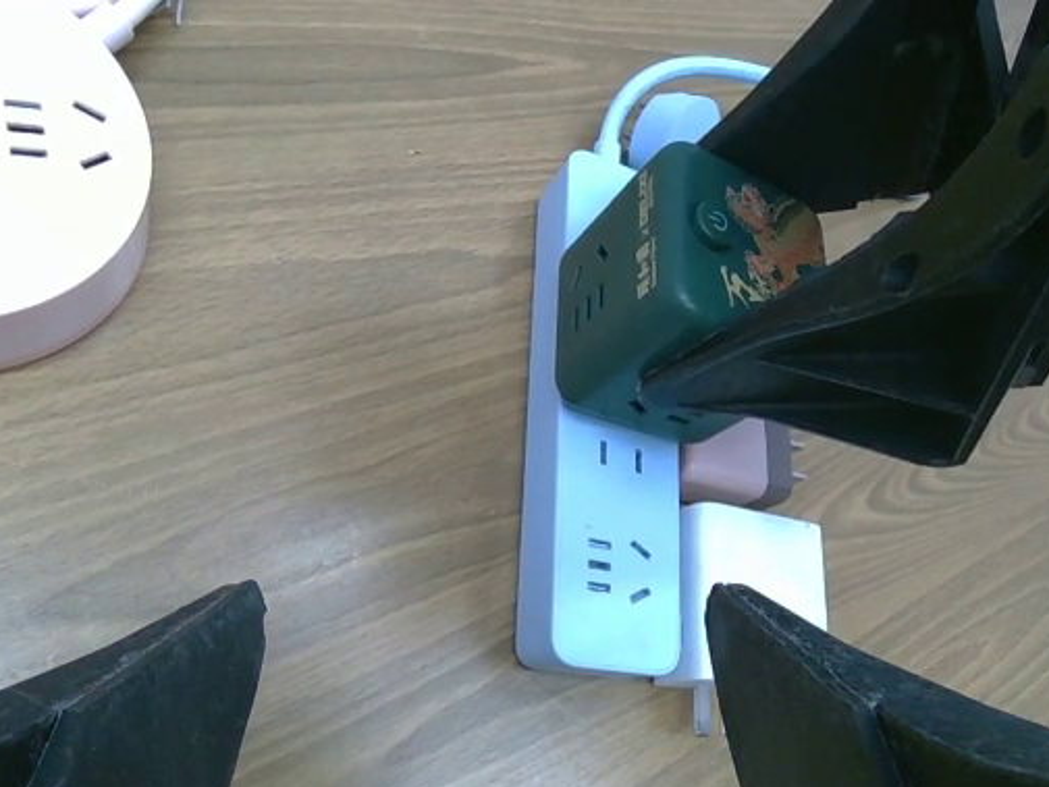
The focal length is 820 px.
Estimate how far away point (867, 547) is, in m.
0.328
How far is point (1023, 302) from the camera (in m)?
0.148
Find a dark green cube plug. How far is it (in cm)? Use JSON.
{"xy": [698, 243], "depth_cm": 19.7}
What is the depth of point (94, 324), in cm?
21.0
